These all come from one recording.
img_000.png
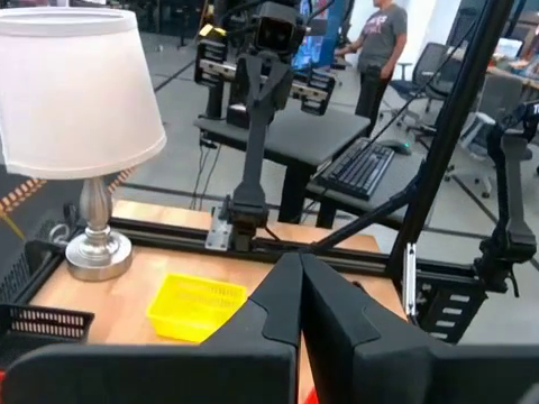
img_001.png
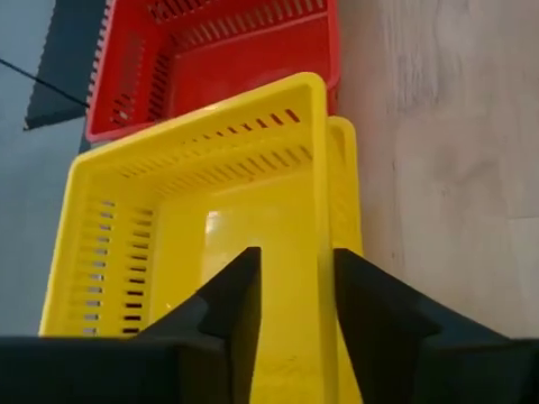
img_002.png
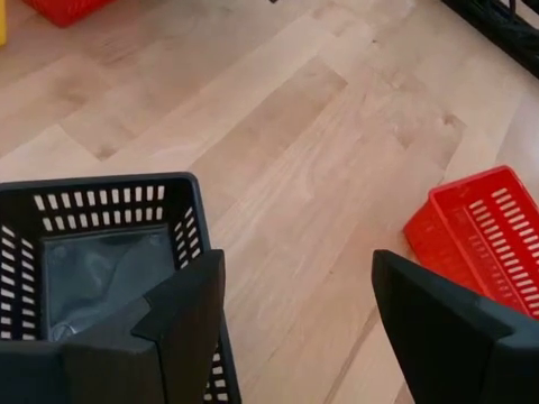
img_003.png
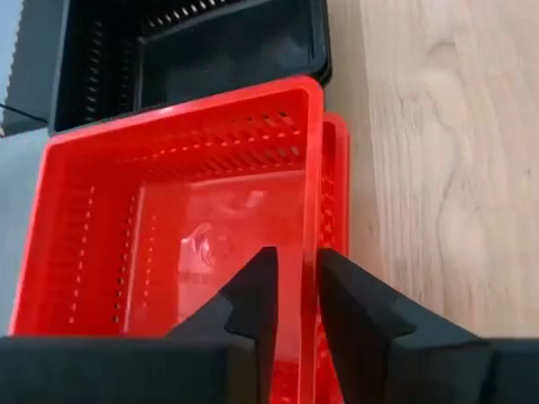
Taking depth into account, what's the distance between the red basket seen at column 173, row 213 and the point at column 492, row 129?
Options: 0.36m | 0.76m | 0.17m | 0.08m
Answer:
0.17m
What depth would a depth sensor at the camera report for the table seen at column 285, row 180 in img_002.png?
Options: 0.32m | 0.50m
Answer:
0.32m
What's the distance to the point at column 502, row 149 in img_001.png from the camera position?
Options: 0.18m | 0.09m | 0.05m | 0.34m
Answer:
0.18m
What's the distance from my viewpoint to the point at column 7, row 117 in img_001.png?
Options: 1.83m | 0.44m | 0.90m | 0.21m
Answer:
1.83m
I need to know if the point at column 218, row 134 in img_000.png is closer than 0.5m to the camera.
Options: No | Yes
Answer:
No
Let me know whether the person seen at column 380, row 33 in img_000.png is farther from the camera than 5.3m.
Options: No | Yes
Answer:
No
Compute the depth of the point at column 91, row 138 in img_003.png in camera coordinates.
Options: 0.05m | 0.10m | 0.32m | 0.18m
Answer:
0.18m
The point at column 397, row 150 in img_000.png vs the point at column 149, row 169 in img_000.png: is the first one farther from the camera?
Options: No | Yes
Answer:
No
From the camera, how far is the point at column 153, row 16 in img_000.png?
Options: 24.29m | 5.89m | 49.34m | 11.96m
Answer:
5.89m
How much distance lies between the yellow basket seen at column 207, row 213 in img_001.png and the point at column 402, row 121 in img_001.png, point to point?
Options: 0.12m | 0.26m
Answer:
0.12m
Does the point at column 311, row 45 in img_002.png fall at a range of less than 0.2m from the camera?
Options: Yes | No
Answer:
No
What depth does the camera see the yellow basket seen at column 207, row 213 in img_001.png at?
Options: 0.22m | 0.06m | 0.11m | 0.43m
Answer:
0.22m
